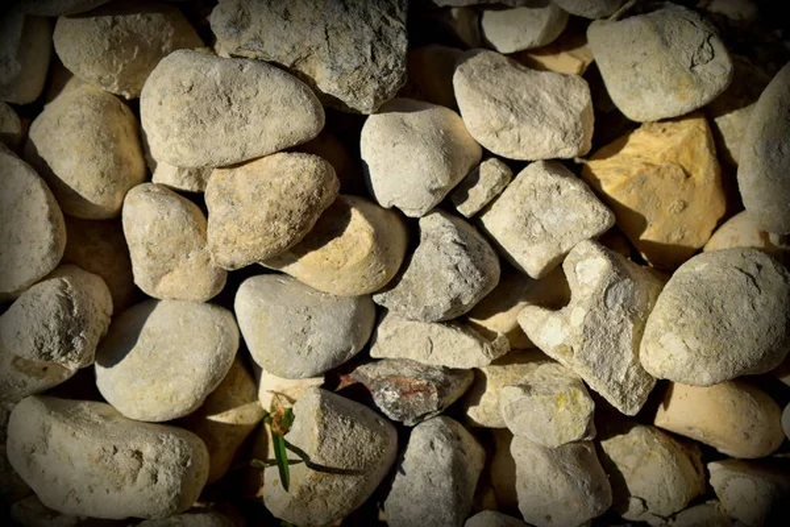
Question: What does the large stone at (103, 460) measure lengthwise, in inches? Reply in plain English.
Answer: The longest measurement of the large stone at (103, 460) is around 2.2 inches.

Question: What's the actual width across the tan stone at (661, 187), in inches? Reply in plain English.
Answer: The width across the tan stone at (661, 187) works out to 1.6 inches.

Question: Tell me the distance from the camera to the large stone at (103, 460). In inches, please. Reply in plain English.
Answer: The large stone at (103, 460) appears at a camera distance of 12.2 inches.

